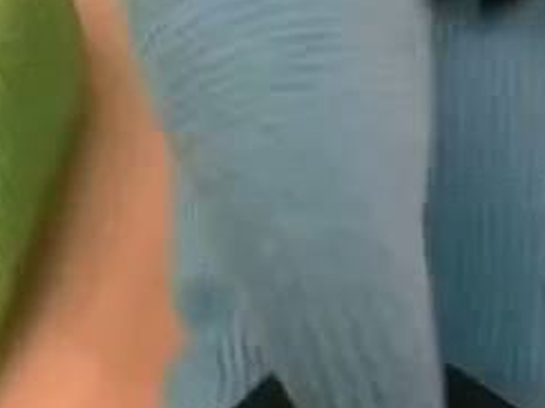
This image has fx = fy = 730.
(1) Relative to the camera, is point column 190, row 36 nearer than point column 103, row 248?
Solution: Yes.
(2) Could you estimate how far point column 371, row 197 is from the camera (meters)?
Solution: Depth: 0.081 meters.
(3) How far does point column 407, row 50 lie from the point of view of this shot (meters)?
Solution: Around 0.096 meters.
